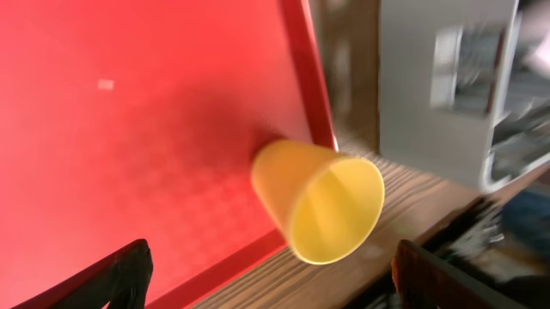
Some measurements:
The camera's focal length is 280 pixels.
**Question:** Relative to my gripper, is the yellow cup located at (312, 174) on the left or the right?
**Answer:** right

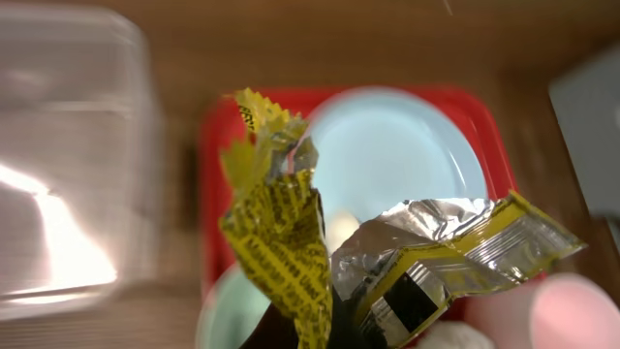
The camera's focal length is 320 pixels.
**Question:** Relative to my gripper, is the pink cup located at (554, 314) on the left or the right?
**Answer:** right

